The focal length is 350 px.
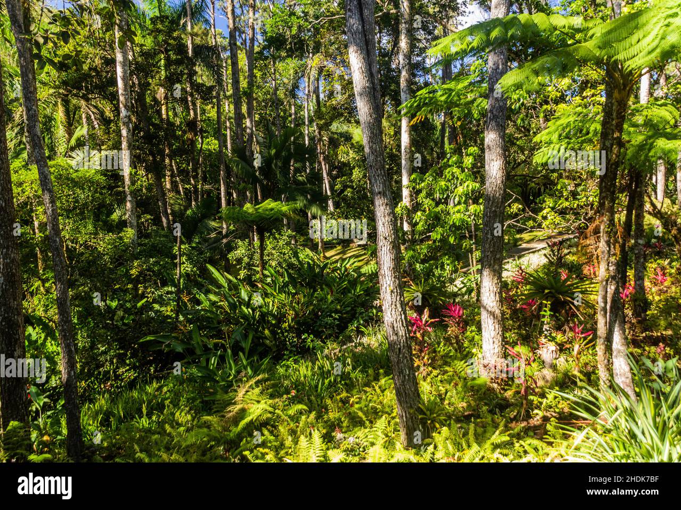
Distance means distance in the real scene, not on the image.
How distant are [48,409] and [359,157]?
12318 millimetres

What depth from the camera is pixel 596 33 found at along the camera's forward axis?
3208mm

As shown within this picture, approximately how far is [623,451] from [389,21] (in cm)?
1690

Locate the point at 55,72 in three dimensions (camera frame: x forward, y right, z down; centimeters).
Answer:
(1139, -940, -603)

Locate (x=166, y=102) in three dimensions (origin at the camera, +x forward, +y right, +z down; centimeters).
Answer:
(1311, -659, -579)

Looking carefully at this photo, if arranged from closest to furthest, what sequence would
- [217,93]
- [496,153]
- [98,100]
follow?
[496,153]
[98,100]
[217,93]

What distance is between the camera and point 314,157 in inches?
405

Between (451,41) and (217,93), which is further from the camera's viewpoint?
(217,93)

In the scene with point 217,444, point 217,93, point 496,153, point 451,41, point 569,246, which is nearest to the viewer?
point 451,41

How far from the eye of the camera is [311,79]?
13.8 meters

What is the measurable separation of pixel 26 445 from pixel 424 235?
775 cm

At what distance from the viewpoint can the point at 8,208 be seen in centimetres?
382

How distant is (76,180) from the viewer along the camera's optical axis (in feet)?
20.5

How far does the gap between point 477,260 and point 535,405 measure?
562 cm

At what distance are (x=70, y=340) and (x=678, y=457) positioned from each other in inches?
222

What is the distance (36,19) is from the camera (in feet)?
15.3

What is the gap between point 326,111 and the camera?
602 inches

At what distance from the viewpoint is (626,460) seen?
2879 mm

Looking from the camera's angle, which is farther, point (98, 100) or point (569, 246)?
point (98, 100)

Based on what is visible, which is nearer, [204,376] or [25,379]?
[25,379]

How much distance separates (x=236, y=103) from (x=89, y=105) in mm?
4547

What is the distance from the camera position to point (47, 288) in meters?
6.02
